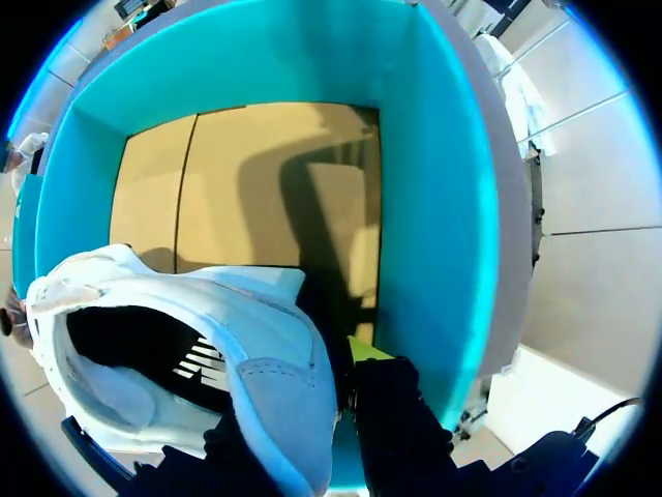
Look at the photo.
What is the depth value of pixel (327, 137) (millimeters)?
Approximately 196 millimeters
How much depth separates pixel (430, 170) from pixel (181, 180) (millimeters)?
Approximately 90 millimeters
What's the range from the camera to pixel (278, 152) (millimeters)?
Approximately 195 millimeters
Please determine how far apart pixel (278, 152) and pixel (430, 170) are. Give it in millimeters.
Approximately 149 millimeters
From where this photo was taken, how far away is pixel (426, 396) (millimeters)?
Approximately 86 millimeters
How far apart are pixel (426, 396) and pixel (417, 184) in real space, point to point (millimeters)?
Approximately 119 millimeters
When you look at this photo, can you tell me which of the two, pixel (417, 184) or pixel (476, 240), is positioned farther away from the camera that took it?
Pixel (417, 184)
